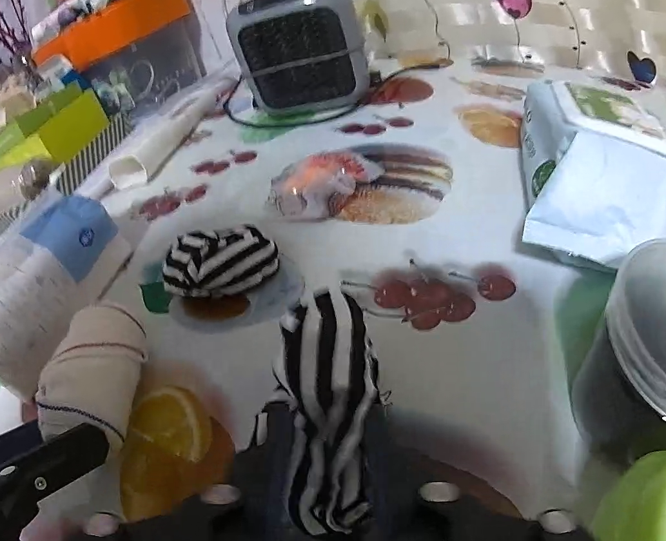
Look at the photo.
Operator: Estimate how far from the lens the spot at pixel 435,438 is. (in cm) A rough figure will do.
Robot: 14 cm
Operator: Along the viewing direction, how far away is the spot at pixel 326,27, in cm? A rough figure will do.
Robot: 31 cm
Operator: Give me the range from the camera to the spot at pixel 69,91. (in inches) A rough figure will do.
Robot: 19 in
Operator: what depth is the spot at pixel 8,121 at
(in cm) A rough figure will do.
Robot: 42 cm
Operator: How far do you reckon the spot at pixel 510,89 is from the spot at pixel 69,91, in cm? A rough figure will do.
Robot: 61 cm
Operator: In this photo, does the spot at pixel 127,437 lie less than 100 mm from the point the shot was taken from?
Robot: No
